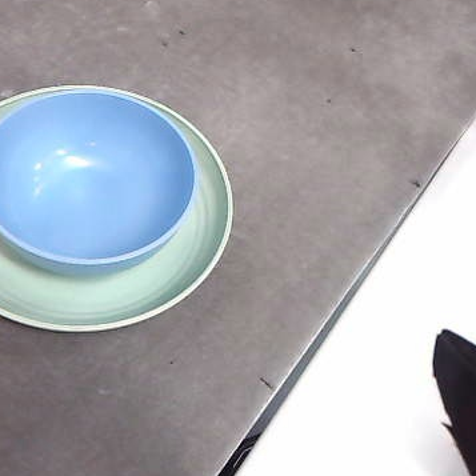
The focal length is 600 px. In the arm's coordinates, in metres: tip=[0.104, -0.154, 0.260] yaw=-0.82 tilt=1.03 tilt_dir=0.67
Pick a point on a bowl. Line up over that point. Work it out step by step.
Bowl: pixel (83, 178)
Going straight down, the gripper lands: below the image
Error right in the image ≈ -0.066 m
Error up in the image ≈ 0.234 m
Image right, in the arm's axes = (cos(yaw), sin(yaw)) = (cos(-0.82), sin(-0.82)) = (0.682, -0.731)
Image up, in the arm's axes = (-sin(yaw), cos(yaw)) = (0.731, 0.682)
Move = error right × image right + error up × image up = -0.066 × (0.682, -0.731) + 0.234 × (0.731, 0.682) = (0.126, 0.208) m
Target = tip + move = (0.104, -0.154) + (0.126, 0.208) = (0.230, 0.054) m
Length of the move = √(0.126² + 0.208²) = 0.243 m
Lined up already (within 0.02 m)? 0.243 ≥ 0.02, so no
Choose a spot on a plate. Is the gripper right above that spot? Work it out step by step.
Plate: pixel (204, 238)
Going straight down, the gripper lands: below the image
Error right in the image ≈ 0.022 m
Error up in the image ≈ 0.191 m
Image right, in the arm's axes = (cos(yaw), sin(yaw)) = (cos(-0.82), sin(-0.82)) = (0.682, -0.731)
Image up, in the arm's axes = (-sin(yaw), cos(yaw)) = (0.731, 0.682)
Move = error right × image right + error up × image up = 0.022 × (0.682, -0.731) + 0.191 × (0.731, 0.682) = (0.155, 0.114) m
Target = tip + move = (0.104, -0.154) + (0.155, 0.114) = (0.259, -0.040) m
Length of the move = √(0.155² + 0.114²) = 0.192 m
Lined up (within 0.02 m)? 0.192 ≥ 0.02, so no
